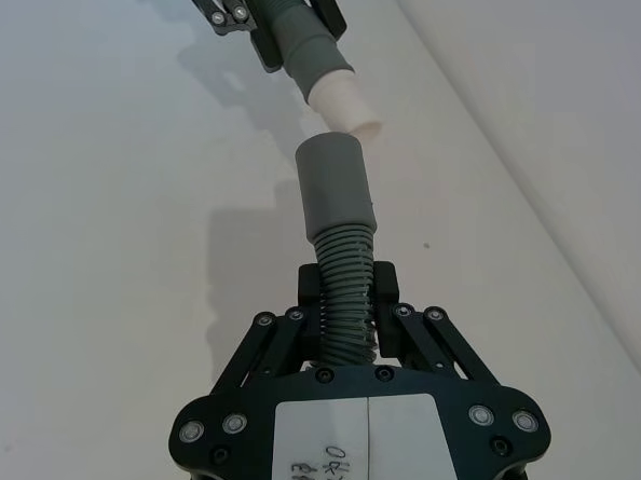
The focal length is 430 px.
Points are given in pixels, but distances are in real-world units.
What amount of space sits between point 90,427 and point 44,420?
0.84 inches

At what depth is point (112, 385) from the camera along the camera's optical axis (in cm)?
23.1

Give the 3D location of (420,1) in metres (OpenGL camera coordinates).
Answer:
(0.125, 0.300, -0.521)

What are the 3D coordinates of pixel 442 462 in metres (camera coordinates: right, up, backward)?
(0.026, -0.047, -0.089)

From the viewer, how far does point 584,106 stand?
1.391ft

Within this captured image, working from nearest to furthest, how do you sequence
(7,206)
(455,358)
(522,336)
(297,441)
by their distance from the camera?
(297,441) → (455,358) → (7,206) → (522,336)

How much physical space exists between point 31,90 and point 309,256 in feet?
0.72

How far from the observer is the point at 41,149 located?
273 mm

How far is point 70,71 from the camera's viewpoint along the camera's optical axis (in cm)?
30.3

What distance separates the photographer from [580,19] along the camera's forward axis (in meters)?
0.41

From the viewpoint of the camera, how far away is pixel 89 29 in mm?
323

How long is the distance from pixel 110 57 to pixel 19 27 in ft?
0.20

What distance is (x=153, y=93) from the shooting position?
31.7 cm

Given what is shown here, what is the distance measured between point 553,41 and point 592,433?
37.6 centimetres

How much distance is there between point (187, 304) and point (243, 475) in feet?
0.60

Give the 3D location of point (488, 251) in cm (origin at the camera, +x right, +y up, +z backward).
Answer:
(14.4, -1.0, -36.0)

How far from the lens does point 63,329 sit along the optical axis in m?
0.23

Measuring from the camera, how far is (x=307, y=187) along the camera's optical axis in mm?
173

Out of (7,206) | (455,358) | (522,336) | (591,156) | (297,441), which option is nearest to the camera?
(297,441)

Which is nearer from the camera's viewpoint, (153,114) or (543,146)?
(153,114)

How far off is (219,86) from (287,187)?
10.3 cm

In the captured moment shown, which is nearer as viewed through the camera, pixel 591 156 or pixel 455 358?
pixel 455 358

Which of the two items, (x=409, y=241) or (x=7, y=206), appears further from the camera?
(x=409, y=241)
